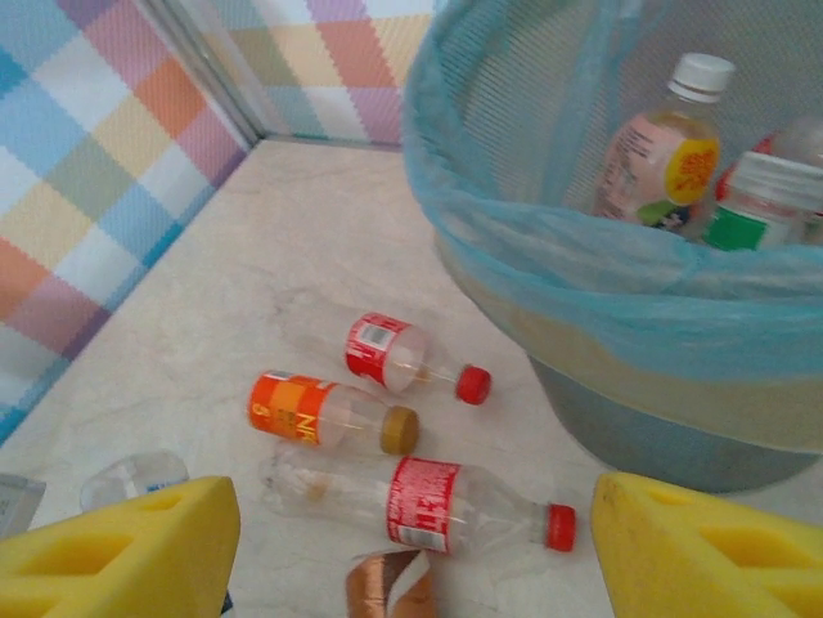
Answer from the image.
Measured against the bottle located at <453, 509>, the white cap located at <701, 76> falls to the right in the image.
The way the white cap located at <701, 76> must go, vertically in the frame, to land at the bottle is down.
